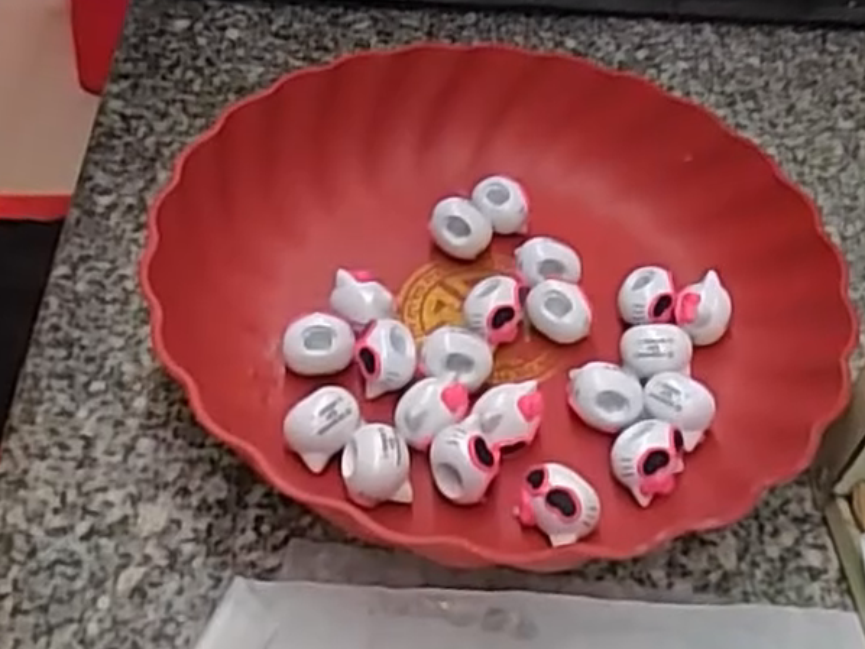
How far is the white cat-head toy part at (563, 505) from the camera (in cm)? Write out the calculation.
Opposite edges: (515, 508), (600, 507)
Real size ~ 2.7 cm
Size in the image = sqrt((600 - 515)**2 + (508 - 507)**2) = 85 px
Focal length ~ 1000 px
Depth = focal length * real size / size in the image = 1000 * 2.7 / 85 = 31.8 cm
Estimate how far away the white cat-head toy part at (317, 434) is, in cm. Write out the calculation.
Opposite edges: (348, 391), (295, 453)
Real size ~ 2.7 cm
Size in the image = sqrt((348 - 295)**2 + (453 - 391)**2) = 82 px
Depth = focal length * real size / size in the image = 1000 * 2.7 / 82 = 32.9 cm
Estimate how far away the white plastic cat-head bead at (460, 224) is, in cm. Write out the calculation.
Opposite edges: (428, 228), (492, 228)
Real size ~ 2.6 cm
Size in the image = 492 - 428 = 64 px
Depth = focal length * real size / size in the image = 1000 * 2.6 / 64 = 40.6 cm
